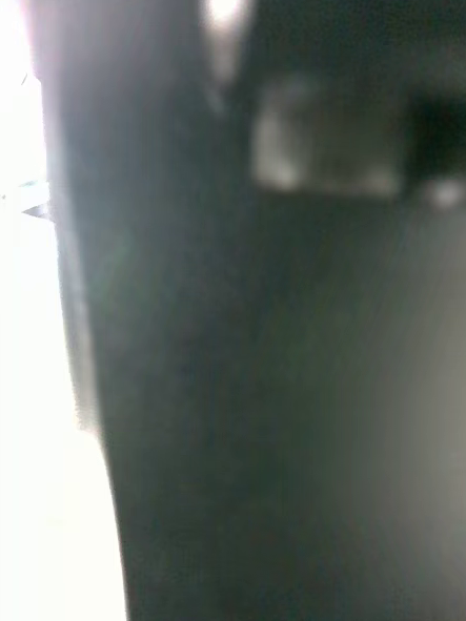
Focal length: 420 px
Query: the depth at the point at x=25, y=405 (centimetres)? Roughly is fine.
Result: 19
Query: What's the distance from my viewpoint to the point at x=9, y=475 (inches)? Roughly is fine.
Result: 7
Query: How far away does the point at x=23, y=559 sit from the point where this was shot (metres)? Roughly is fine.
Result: 0.16
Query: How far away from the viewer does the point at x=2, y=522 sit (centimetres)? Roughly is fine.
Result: 16
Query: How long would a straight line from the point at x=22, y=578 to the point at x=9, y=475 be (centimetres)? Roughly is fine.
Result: 4
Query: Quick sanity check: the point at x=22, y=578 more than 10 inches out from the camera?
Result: no
